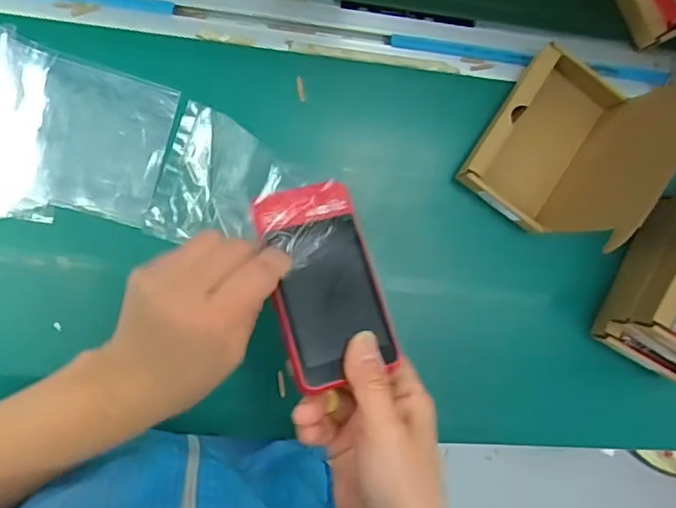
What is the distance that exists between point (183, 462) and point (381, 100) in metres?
0.311

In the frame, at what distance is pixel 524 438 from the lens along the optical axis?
59.3 cm

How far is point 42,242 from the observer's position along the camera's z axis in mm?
423

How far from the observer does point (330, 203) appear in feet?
1.147

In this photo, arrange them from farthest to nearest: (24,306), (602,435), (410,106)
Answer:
(602,435), (410,106), (24,306)

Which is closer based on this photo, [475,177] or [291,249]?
[291,249]

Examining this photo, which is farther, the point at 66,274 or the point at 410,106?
the point at 410,106

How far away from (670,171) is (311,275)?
233 mm

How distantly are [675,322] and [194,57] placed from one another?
1.347 ft

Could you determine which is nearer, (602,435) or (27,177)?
(27,177)

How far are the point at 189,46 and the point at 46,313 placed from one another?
225 millimetres

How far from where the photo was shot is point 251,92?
18.19 inches

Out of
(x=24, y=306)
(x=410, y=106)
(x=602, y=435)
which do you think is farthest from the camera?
(x=602, y=435)

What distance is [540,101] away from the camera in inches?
20.50

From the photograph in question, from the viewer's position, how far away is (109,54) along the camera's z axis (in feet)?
1.407

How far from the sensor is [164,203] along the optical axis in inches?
17.22

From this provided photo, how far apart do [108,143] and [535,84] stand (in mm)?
331

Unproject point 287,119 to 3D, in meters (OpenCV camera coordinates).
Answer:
(-0.042, -0.110, 0.472)

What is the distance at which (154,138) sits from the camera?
0.436 metres

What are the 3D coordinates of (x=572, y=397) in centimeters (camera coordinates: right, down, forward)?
(22.5, 13.7, 55.4)

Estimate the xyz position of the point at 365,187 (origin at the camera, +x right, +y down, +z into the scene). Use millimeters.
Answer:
(23, -56, 488)

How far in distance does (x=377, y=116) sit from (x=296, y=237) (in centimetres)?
18.7

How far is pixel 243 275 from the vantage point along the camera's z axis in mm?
290
